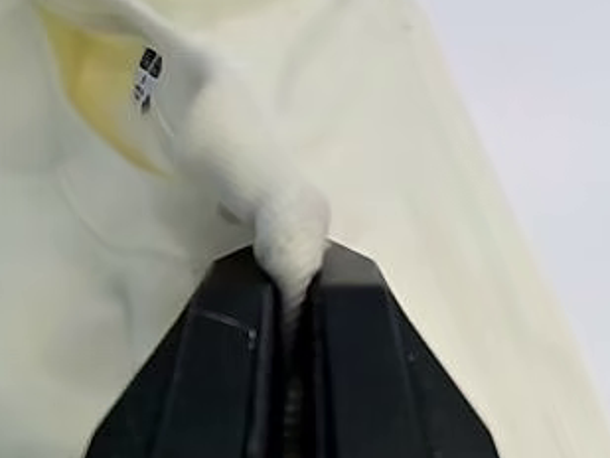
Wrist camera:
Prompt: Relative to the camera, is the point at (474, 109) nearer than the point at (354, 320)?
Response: No.

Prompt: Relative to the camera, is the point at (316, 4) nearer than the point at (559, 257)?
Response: No.

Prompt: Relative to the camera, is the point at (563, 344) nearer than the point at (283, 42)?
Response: Yes.

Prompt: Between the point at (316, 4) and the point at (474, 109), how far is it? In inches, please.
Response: 3.4

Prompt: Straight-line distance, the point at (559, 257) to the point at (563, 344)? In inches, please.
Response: 1.5

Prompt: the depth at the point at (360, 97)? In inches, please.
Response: 10.1

